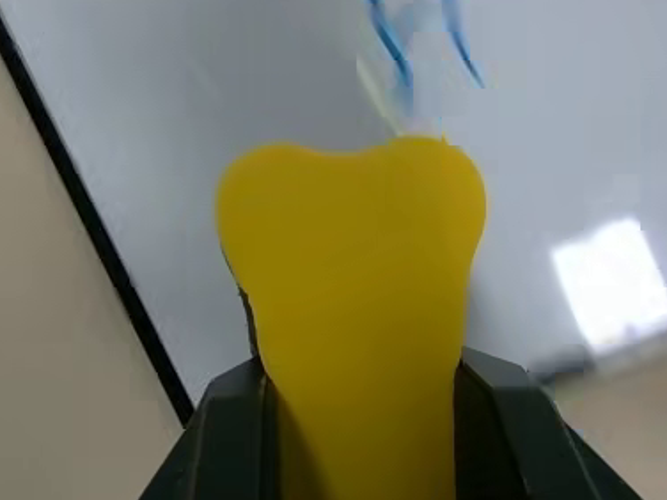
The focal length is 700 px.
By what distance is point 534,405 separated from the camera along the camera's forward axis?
0.250ft

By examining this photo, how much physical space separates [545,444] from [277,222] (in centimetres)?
4.0

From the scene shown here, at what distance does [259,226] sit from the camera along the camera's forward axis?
8.8cm

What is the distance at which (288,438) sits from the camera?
84mm

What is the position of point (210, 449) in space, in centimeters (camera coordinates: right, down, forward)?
(-1.3, 2.0, 7.0)

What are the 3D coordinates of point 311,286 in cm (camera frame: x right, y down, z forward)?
(-0.3, 0.5, 8.7)

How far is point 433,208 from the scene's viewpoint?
0.090m

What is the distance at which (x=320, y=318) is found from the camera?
86mm

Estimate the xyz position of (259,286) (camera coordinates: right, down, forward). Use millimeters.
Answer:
(-9, 5, 87)

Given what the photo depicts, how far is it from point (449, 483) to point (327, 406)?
0.73 inches

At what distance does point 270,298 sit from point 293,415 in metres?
0.015

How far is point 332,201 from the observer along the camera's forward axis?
0.088m

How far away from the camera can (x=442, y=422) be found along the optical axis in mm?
87

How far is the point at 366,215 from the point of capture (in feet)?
0.289

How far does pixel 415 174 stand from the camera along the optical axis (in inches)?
3.54
